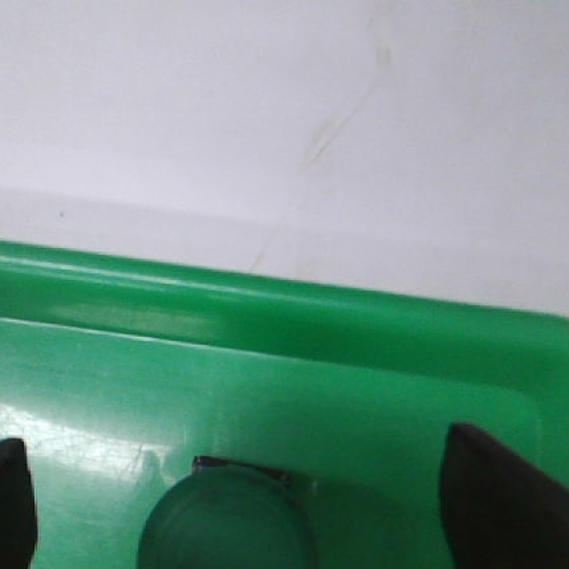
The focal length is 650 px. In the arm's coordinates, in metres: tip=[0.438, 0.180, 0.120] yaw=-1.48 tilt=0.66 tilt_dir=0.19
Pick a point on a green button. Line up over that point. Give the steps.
Green button: at (228, 564)
Where the gripper would land: (251, 482)
Gap right in the image ~ -0.005 m
Gap up in the image ~ -0.015 m
Image right, in the arm's axes = (cos(yaw), sin(yaw)) = (cos(-1.48), sin(-1.48)) = (0.091, -0.996)
Image up, in the arm's axes = (-sin(yaw), cos(yaw)) = (0.996, 0.091)
Move = gap right * image right + gap up * image up = -0.005 * (0.091, -0.996) + (-0.015) * (0.996, 0.091) = (-0.015, 0.004) m
Goal = tip + move = (0.438, 0.180) + (-0.015, 0.004) = (0.423, 0.184) m
Distance to move = sqrt((-0.015)**2 + 0.004**2) = 0.016 m
Lined up already (within 0.02 m)? 0.016 < 0.02, so yes
